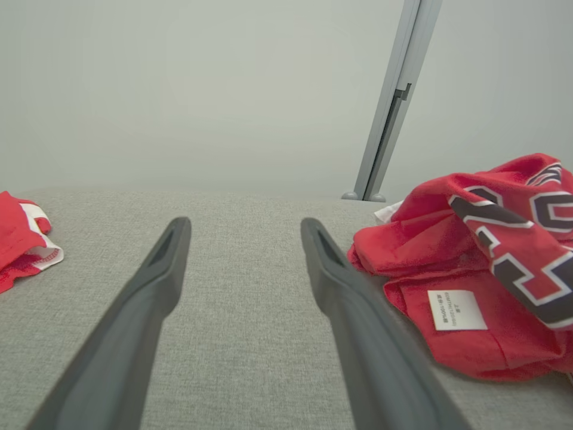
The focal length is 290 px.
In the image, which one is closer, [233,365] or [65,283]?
[233,365]

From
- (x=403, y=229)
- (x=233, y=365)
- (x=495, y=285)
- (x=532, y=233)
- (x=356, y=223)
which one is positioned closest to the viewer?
(x=532, y=233)

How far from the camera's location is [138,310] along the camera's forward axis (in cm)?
6.6

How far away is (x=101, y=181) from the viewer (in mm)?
701

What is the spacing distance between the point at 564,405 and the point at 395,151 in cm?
58.4

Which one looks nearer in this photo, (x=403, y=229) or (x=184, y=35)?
(x=403, y=229)

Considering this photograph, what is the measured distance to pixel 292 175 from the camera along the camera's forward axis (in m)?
0.730

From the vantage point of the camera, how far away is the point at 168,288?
0.076m

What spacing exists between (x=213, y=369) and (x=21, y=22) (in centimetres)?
77.6

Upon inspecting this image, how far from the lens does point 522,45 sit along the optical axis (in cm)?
60.5

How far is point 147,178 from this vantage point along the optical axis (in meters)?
0.714

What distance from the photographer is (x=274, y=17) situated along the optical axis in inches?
21.76

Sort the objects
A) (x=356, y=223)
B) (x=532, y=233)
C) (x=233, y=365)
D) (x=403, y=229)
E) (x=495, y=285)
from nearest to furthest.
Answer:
(x=532, y=233) < (x=233, y=365) < (x=495, y=285) < (x=403, y=229) < (x=356, y=223)

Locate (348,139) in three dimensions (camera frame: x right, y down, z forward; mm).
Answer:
(141, -175, 691)

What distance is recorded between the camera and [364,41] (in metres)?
0.587

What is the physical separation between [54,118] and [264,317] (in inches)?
28.55

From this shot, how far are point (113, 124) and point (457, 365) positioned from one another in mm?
741

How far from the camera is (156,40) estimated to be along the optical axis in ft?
1.826

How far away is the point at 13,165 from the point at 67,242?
64.5 cm

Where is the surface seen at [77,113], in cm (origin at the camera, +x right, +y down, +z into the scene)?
(-48.4, -23.5, 61.8)

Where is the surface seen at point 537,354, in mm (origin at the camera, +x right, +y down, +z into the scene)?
(151, 84, 188)

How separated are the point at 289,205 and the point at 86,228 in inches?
9.85
